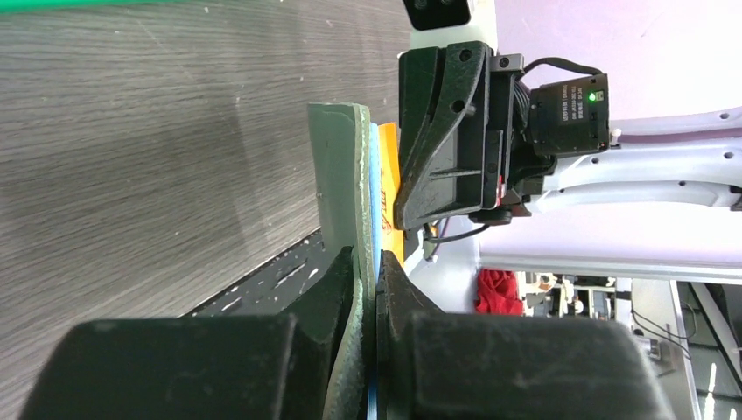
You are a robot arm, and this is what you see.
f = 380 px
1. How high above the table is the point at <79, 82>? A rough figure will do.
0 mm
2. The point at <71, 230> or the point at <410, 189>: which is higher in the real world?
the point at <410, 189>
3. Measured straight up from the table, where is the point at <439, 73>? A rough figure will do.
130 mm
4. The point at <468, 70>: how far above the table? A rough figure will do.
148 mm
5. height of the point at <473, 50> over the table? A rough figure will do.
151 mm
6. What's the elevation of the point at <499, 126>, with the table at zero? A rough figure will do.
160 mm
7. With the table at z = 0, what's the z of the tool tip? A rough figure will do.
128 mm
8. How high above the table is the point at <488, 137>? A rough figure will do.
155 mm
